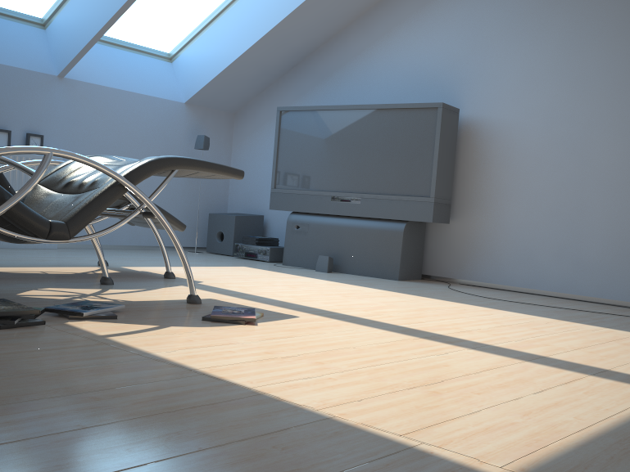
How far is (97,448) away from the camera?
4.61 feet

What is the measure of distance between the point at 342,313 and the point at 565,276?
99.6 inches

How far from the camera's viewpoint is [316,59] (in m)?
7.17

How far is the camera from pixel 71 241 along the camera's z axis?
313cm

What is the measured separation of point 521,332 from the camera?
346cm

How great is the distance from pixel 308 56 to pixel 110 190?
439cm

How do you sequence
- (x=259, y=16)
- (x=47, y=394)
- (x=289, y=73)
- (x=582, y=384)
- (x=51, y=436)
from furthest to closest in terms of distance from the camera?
(x=289, y=73)
(x=259, y=16)
(x=582, y=384)
(x=47, y=394)
(x=51, y=436)

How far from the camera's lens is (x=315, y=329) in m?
3.07

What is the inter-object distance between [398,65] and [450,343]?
407cm

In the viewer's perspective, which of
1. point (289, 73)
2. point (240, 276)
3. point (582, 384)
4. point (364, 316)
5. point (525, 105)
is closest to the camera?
point (582, 384)

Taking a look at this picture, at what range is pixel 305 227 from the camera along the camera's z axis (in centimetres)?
647

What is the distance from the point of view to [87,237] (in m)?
3.18

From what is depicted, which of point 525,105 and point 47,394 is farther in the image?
point 525,105

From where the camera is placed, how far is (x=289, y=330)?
2.98m

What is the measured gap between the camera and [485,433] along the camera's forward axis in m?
1.71

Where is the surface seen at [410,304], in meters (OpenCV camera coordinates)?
(0.56, 0.41, 4.26)

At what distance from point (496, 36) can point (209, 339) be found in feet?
13.9

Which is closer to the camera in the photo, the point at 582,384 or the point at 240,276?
the point at 582,384

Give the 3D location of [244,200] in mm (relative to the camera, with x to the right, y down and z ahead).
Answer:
(-752, -375, 7783)

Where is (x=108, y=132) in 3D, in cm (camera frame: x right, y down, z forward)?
(-191, -96, 678)

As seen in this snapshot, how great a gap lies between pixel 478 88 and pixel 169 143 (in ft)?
10.2

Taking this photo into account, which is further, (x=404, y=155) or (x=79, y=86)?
(x=79, y=86)

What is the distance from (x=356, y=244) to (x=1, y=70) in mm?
3246
